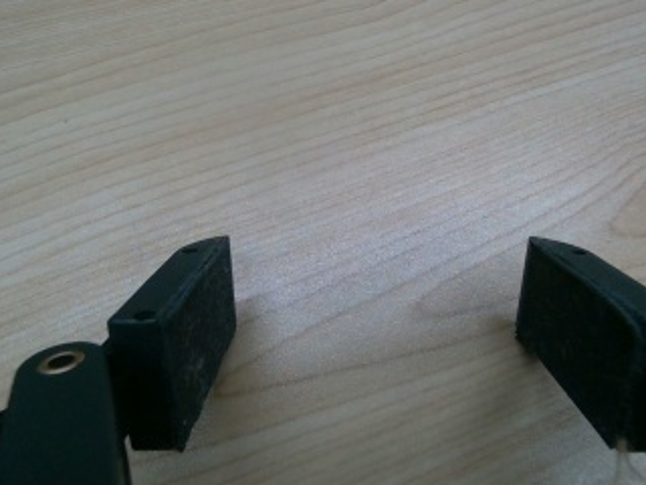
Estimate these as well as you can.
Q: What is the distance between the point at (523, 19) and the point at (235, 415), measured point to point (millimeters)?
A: 169 millimeters
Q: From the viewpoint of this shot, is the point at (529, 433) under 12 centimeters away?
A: Yes
